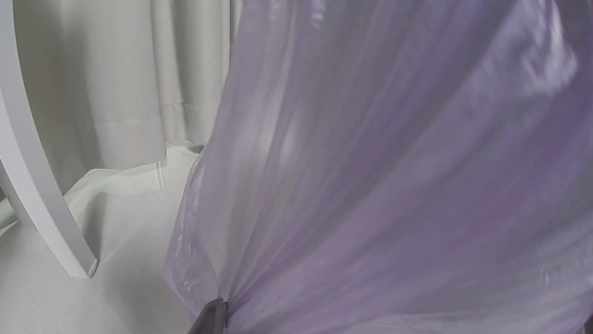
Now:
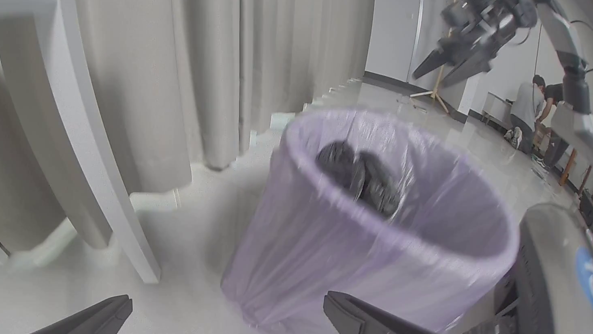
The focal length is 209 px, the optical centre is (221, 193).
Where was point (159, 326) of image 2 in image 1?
out of view
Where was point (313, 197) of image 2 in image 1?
moved
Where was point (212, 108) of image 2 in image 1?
[194, 69]
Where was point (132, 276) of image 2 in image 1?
[59, 267]
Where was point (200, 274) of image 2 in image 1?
[151, 274]
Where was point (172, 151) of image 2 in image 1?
[140, 114]
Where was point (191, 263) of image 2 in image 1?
[141, 258]
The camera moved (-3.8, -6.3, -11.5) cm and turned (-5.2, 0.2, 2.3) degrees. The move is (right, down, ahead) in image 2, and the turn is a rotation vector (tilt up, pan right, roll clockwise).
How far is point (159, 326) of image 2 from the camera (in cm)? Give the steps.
Match in image 1: out of view, so can't triangulate
Estimated depth ≈ 26.0 cm
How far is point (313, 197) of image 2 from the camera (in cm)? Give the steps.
Match in image 1: it moved, so can't triangulate
Estimated depth ≈ 11.7 cm
